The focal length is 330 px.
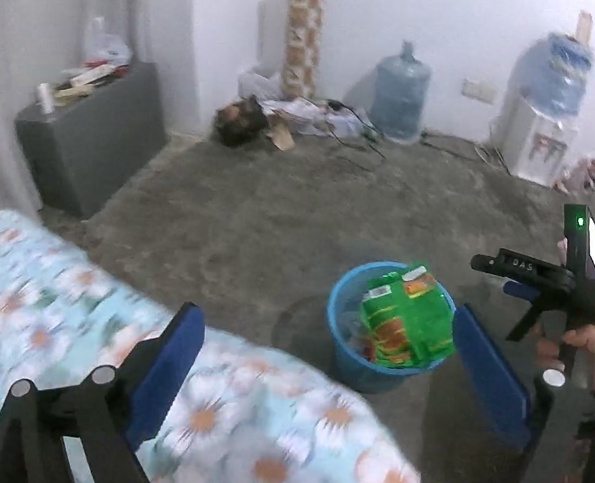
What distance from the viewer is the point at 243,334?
799 mm

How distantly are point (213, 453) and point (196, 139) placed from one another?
148.1 centimetres

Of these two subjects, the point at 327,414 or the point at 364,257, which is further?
the point at 364,257

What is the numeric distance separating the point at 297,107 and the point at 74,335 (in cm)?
143.9

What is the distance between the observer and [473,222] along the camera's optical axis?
110.6 centimetres

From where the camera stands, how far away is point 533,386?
2.46 inches

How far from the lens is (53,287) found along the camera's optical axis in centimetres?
26.7

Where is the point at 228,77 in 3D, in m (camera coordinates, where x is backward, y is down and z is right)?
(-1.501, -0.819, -0.365)

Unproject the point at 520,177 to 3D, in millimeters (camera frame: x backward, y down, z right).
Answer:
(-1366, -306, 1117)

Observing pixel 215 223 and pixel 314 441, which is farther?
pixel 215 223

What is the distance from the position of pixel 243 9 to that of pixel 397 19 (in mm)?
771

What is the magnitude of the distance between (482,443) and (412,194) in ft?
3.013

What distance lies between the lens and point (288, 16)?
4.348 ft

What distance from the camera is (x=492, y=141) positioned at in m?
1.529

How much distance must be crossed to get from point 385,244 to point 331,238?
174 mm

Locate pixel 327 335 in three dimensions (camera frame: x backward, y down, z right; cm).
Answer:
(-80.1, 23.4, 7.1)

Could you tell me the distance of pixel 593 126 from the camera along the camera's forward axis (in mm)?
1160

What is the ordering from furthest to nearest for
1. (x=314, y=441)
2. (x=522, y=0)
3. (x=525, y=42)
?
(x=525, y=42)
(x=522, y=0)
(x=314, y=441)

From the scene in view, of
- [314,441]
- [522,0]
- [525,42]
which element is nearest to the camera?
[314,441]

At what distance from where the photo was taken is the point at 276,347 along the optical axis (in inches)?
30.52

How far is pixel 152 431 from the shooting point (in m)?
0.073

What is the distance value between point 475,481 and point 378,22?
5.869 ft
